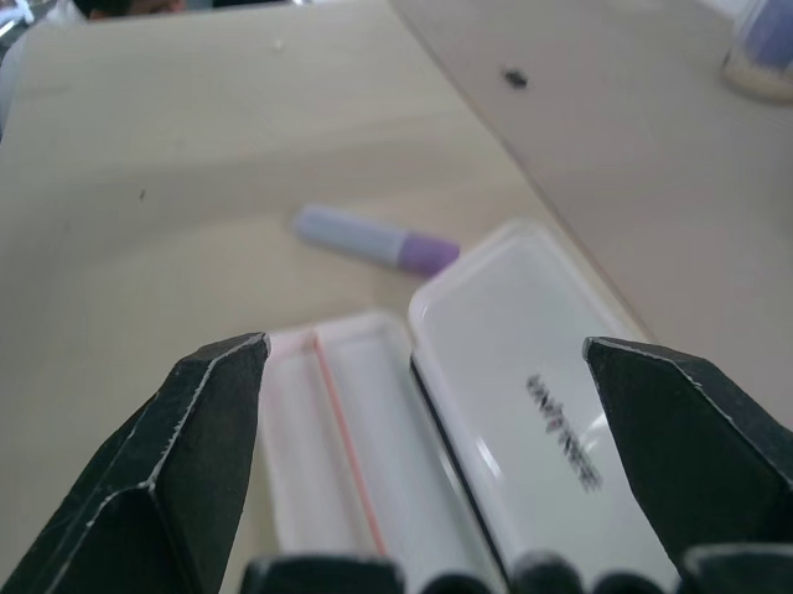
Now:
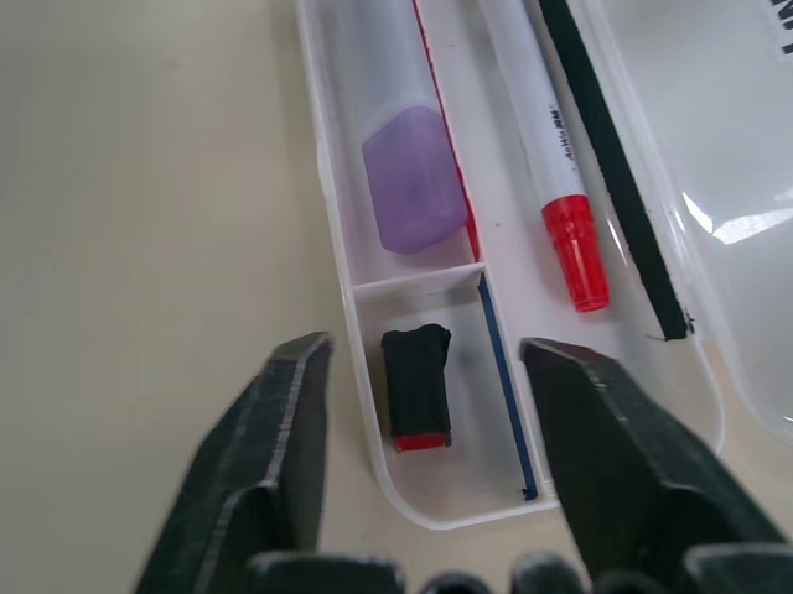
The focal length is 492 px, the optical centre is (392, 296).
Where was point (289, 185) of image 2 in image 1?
[255, 531]
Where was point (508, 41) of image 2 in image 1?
[393, 406]
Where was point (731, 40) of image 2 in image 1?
[517, 411]
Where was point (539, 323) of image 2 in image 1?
out of view
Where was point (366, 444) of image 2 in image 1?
out of view
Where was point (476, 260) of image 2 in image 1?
hidden
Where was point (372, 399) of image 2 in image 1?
out of view
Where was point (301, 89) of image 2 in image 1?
[259, 453]
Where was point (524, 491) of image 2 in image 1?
out of view
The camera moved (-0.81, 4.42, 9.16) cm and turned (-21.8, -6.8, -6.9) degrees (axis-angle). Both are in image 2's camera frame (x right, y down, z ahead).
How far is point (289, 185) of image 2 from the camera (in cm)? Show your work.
Same point in image 1: (255, 531)
Lens distortion: small
Corrected for the turn = (255, 531) rotated by (21.8, 6.8, 6.9) degrees = (313, 313)
Parallax in y = 313 − 185 = 128 px
Pixels from centre = 313 − 296 = 17 px
Depth = (focal length × move down − pixels from centre × move ahead) / parallax = (492 × 4.42 − 17 × 9.16) / 128 = (2174.64 − 155.72) / 128 = 2018.92 / 128 = 15.8 cm
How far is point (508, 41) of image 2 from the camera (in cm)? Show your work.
Same point in image 1: (393, 406)
Lens distortion: small
Corrected for the turn = (393, 406) rotated by (21.8, 6.8, 6.9) degrees = (450, 220)
Parallax in y = 220 − 41 = 179 px
Pixels from centre = 220 − 296 = -76 px
Depth = (focal length × move down − pixels from centre × move ahead) / parallax = (492 × 4.42 − (-76) × 9.16) / 179 = (2174.64 − (-696.16)) / 179 = 2870.8 / 179 = 16.0 cm
